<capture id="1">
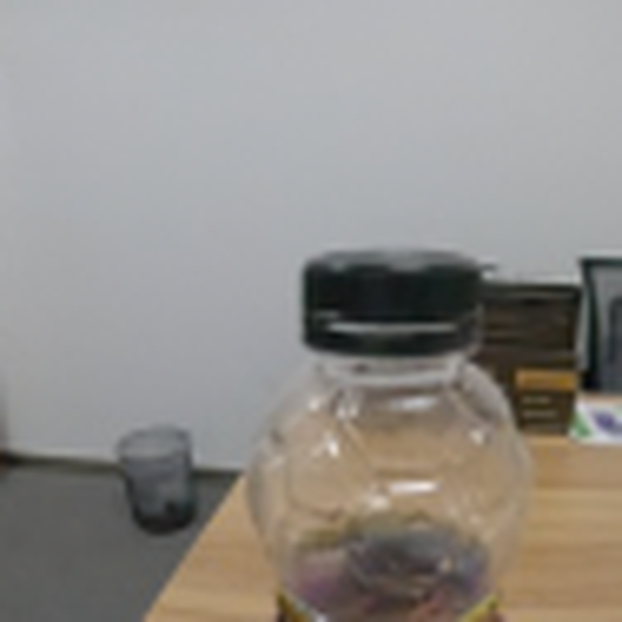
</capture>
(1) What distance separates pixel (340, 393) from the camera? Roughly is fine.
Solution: Looks like 0.1m.
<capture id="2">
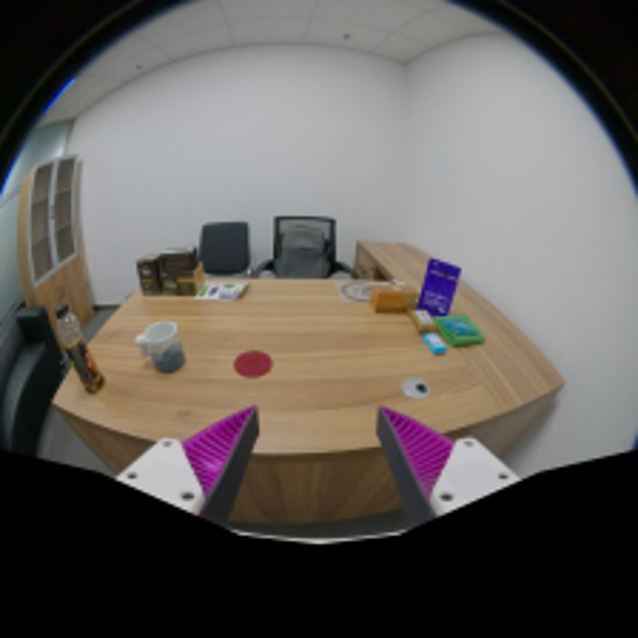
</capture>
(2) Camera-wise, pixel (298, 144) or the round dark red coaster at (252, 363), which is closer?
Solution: The round dark red coaster at (252, 363) is nearer.
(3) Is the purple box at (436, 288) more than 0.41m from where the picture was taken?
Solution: yes
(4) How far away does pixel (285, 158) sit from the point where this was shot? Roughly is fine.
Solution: Around 1.6m.
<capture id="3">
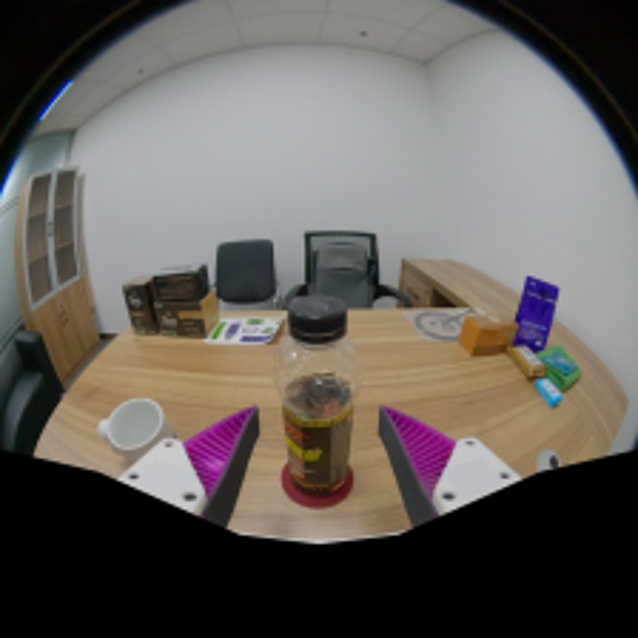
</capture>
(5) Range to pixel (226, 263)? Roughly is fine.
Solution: It's 1.5m away.
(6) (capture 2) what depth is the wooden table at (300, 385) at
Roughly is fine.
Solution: Somewhere near 0.5m.
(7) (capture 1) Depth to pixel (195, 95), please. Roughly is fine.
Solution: Looks like 1.9m.
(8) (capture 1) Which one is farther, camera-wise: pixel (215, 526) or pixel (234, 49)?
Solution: Pixel (234, 49) is more distant.
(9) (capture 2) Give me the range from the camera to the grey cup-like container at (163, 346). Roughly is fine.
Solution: Approximately 0.5m.
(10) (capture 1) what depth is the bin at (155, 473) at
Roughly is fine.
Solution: The camera is 1.7m from the bin at (155, 473).
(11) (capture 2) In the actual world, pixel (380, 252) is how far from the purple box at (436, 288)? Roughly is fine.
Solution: Just about 0.8m.
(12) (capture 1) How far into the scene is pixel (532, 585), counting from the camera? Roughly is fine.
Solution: Close to 0.3m.
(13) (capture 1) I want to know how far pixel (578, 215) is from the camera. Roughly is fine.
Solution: Roughly 1.7m.
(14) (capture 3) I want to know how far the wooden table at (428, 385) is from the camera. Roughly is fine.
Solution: 0.4m from the camera.
